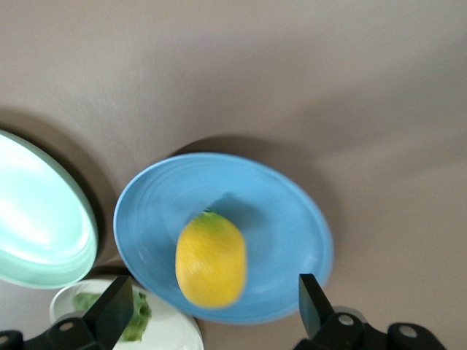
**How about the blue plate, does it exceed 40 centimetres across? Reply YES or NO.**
NO

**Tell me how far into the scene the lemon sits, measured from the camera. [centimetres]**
23.4

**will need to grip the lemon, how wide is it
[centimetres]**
6.2

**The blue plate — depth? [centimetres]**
25.8

